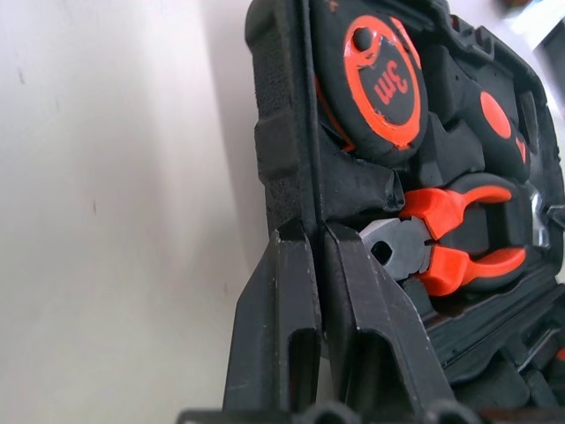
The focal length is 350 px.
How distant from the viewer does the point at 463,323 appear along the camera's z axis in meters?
0.138

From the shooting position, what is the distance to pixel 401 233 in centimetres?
11.7

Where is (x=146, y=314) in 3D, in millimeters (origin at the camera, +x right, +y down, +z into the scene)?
(-42, 31, 107)

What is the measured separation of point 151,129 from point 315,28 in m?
0.070

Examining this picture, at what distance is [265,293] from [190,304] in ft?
0.190

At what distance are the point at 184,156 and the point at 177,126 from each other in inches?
0.52

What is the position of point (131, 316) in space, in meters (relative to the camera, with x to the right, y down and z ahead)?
(-0.046, 0.031, 0.105)

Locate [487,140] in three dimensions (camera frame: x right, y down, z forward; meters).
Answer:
(0.096, -0.035, 0.164)

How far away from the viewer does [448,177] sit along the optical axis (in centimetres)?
14.0

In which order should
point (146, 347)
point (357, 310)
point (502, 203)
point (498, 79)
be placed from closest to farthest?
point (357, 310) < point (146, 347) < point (502, 203) < point (498, 79)

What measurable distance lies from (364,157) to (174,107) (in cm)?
7.9

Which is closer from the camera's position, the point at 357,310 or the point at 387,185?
the point at 357,310

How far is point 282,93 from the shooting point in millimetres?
96

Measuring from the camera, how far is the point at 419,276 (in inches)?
5.00

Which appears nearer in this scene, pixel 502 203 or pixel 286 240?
pixel 286 240

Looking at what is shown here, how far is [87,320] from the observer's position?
0.323 feet

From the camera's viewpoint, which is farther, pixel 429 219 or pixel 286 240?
pixel 429 219

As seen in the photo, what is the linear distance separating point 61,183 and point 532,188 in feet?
0.768

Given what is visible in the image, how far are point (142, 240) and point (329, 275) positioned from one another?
2.72 inches

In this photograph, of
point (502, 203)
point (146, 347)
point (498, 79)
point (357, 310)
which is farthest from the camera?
point (498, 79)

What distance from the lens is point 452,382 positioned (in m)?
0.135

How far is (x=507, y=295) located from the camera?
161mm

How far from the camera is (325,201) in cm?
9.4
